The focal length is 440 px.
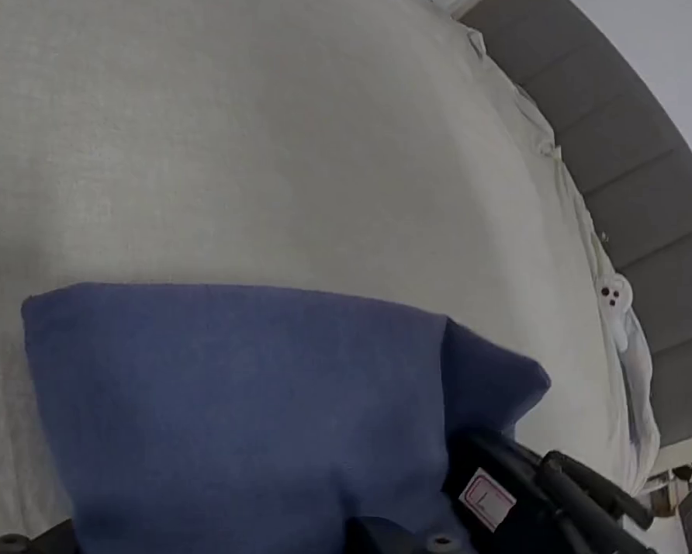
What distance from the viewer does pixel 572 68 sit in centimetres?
85.6

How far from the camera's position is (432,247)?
0.921 feet

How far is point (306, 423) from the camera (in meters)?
0.116

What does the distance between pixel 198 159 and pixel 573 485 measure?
0.195 m

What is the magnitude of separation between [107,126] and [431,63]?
1.572ft

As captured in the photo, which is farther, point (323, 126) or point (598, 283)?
point (598, 283)

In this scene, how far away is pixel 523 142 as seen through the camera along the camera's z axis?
0.687 m

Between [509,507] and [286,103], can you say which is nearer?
[509,507]

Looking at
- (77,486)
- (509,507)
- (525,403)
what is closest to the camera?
(77,486)

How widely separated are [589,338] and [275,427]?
0.561 metres

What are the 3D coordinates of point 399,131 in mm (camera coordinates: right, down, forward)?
(44, -110, 329)

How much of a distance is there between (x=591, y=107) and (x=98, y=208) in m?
0.988

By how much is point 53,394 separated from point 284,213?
0.414ft

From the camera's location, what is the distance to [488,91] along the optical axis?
0.693 meters

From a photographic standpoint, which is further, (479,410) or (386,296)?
(386,296)

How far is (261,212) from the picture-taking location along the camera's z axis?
176mm

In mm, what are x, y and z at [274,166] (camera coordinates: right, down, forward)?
(-31, -51, 195)

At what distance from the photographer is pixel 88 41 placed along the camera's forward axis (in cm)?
14.6

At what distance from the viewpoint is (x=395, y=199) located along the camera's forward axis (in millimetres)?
270

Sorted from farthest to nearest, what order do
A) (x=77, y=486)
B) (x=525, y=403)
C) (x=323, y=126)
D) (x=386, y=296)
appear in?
(x=323, y=126) → (x=386, y=296) → (x=525, y=403) → (x=77, y=486)

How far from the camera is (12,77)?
114 mm

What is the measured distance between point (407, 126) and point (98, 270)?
0.288 meters

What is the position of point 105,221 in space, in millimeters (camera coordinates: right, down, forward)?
(-73, -19, 121)
